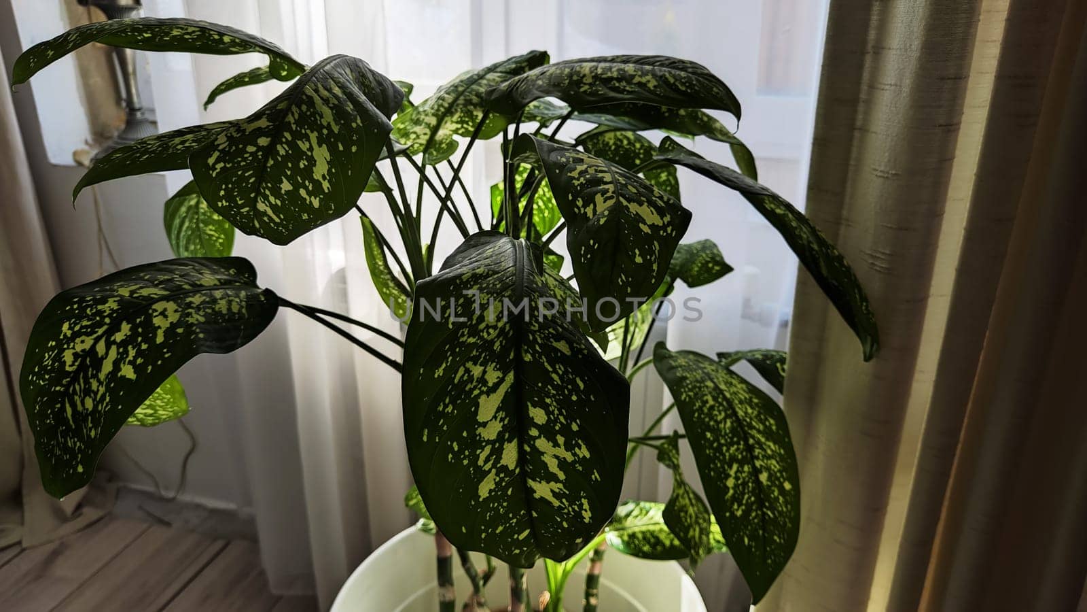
1. Looking at the picture, what's the actual width of the speckled leaf near column 510, row 407?
A. 0.150 meters
B. 0.259 meters
A. 0.150 meters
2. Camera-to-speckled leaf near column 510, row 407 range?
A. 0.285 meters
B. 0.625 meters
B. 0.625 meters
